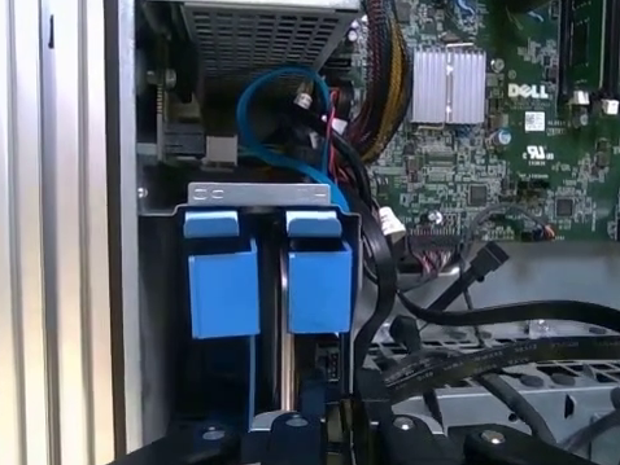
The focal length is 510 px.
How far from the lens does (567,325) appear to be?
0.334m

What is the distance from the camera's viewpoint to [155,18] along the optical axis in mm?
153

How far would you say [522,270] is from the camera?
33.4 cm

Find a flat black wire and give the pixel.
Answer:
(503, 349)

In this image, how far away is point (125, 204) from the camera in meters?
0.140

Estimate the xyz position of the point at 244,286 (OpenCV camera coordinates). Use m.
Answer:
(-0.020, 0.017, 0.159)

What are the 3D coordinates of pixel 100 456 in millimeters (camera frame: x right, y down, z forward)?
(-128, 137, 308)

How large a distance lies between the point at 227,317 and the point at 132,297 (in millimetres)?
30

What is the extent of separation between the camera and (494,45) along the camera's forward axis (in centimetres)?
30.5

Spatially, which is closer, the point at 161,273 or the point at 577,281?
the point at 161,273

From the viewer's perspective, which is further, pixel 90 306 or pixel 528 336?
pixel 528 336

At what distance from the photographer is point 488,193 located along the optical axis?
31.3 centimetres

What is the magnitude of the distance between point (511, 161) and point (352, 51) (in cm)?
11.7

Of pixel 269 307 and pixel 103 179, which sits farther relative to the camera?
pixel 103 179

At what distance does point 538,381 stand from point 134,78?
227 mm

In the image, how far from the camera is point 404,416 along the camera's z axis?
0.408 ft

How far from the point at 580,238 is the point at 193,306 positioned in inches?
10.54

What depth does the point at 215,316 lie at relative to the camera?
15.8cm
